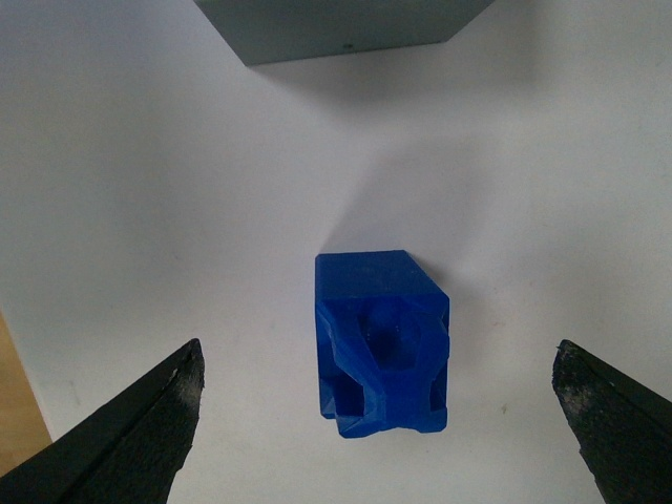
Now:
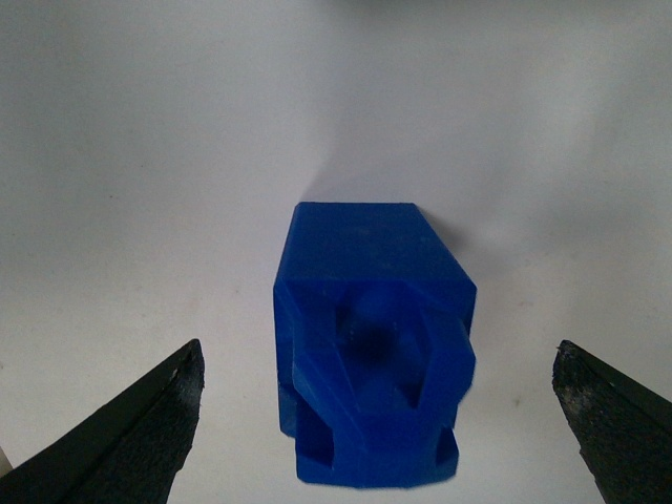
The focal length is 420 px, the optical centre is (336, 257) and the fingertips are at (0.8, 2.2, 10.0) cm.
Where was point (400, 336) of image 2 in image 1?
[401, 335]
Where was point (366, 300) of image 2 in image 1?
[377, 311]
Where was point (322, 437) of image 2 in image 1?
[354, 401]
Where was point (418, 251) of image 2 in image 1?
[409, 278]
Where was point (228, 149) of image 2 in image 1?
[264, 219]
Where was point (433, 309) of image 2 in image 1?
[418, 311]
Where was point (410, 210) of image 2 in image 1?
[401, 254]
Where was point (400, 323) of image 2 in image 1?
[400, 326]
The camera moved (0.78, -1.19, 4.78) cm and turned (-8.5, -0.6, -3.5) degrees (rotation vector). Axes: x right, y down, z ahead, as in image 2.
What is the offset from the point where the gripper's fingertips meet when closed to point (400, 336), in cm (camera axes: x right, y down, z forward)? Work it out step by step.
Match in image 1: (401, 335)
Lens distortion: small
With the camera's turn undone = (401, 335) rotated by (8.5, 0.6, 3.5) degrees = (401, 276)
Shift in y = 276 - 336 = -60 px
Pixels from centre = 276 - 257 = 19 px
Depth = (focal length * move down - pixels from centre * move ahead) / shift = (420 * (-1.19) - 19 * 4.78) / (-60) = (-499.8 - 90.82) / (-60) = -590.62 / (-60) = 9.8 cm
Right of the camera = (x - centre x) * depth / focal length = (400 - 336) * 9.8 / 420 = 1.5 cm
Down from the camera = (y - centre y) * depth / focal length = (336 - 257) * 9.8 / 420 = 1.8 cm
Offset = (right, down, depth) - fingertips = (1.5, 1.8, 9.8) - (0.8, 2.2, 10.0) = (0.7, -0.4, -0.2) cm
Would closing now pinch that exact spot? yes
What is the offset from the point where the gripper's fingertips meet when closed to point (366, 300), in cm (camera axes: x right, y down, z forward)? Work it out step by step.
Match in image 1: (377, 311)
Lens distortion: small
With the camera's turn undone = (377, 311) rotated by (8.5, 0.6, 3.5) degrees = (380, 251)
Shift in y = 251 - 300 = -49 px
Pixels from centre = 251 - 257 = -6 px
Depth = (focal length * move down - pixels from centre * move ahead) / shift = (420 * (-1.19) - (-6) * 4.78) / (-49) = (-499.8 - (-28.68)) / (-49) = -471.12 / (-49) = 9.6 cm
Right of the camera = (x - centre x) * depth / focal length = (366 - 336) * 9.6 / 420 = 0.7 cm
Down from the camera = (y - centre y) * depth / focal length = (300 - 257) * 9.6 / 420 = 1.0 cm
Offset = (right, down, depth) - fingertips = (0.7, 1.0, 9.6) - (0.8, 2.2, 10.0) = (-0.1, -1.2, -0.4) cm
Would closing now pinch that exact spot? maybe
